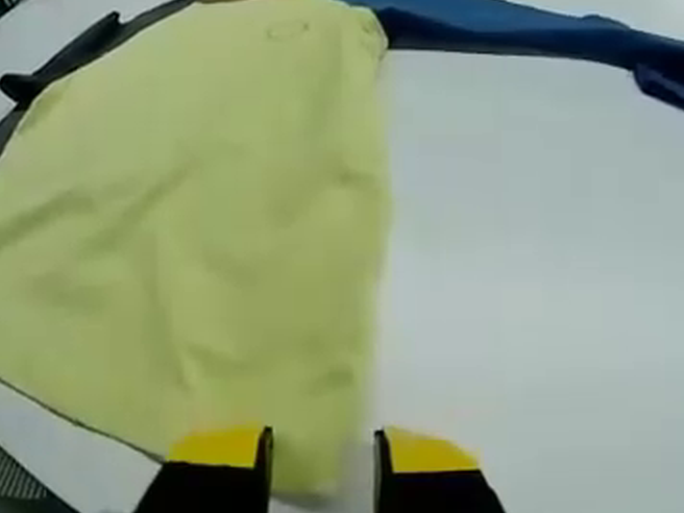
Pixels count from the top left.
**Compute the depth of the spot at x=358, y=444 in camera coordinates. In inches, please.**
About 4.8 inches.

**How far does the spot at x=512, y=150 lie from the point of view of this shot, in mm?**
It's 179 millimeters away.

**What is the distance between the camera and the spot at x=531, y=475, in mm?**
It's 107 millimeters away.

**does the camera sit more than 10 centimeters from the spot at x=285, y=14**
yes

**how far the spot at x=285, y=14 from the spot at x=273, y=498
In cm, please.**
They're about 33.2 centimeters apart.

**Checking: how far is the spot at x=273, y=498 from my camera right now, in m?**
I'd estimate 0.116 meters.

